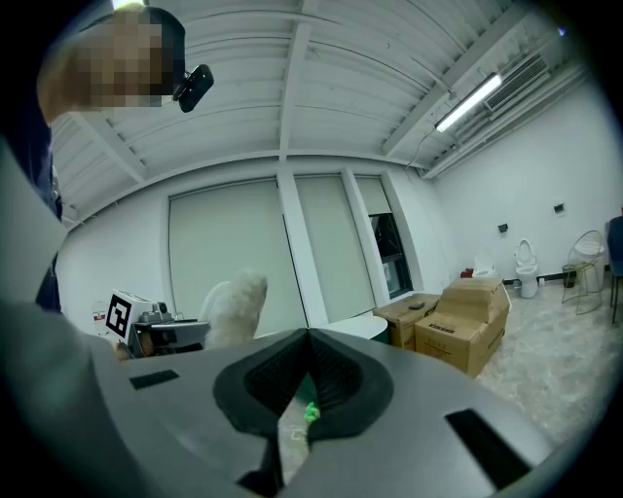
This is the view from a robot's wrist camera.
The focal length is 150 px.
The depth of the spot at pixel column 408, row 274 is 218.5 centimetres.
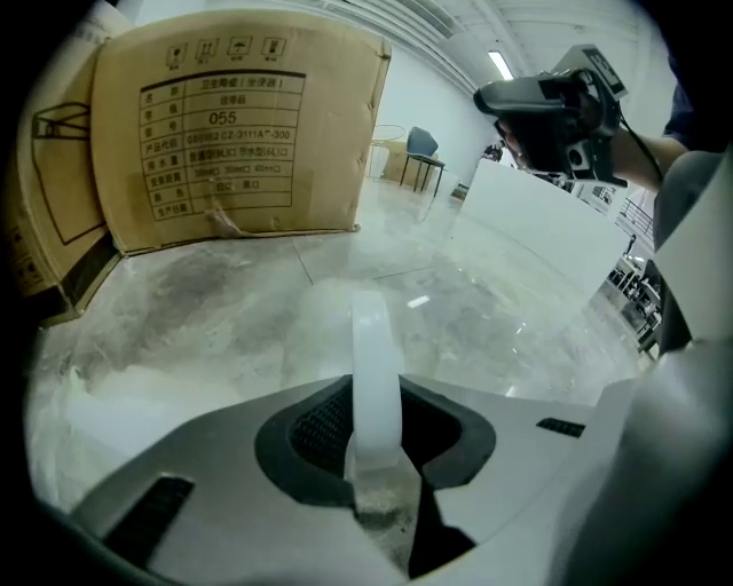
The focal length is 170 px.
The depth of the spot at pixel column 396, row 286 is 28.3 centimetres.
